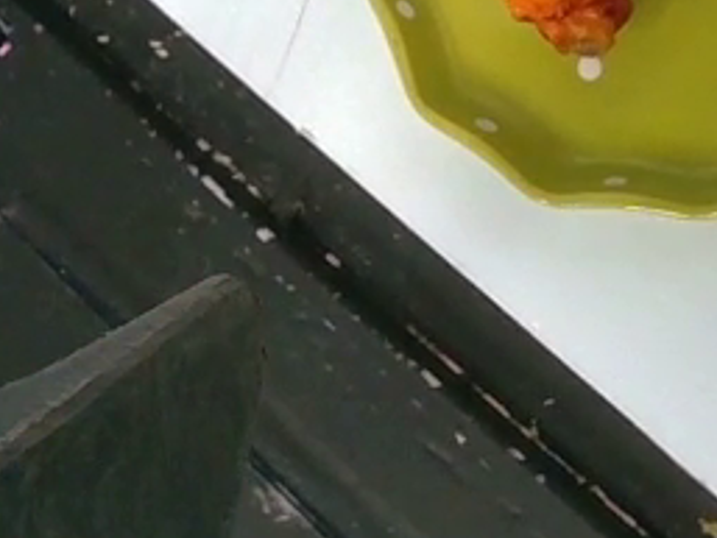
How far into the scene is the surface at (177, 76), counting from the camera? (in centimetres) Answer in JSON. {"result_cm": 45.0}
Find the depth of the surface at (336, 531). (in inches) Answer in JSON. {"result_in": 15.6}
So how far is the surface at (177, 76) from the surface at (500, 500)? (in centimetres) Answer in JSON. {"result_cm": 19.3}
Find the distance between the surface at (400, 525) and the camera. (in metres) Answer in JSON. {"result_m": 0.387}
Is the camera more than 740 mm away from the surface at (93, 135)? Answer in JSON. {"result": false}
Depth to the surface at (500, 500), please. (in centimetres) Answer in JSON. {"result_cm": 37.5}
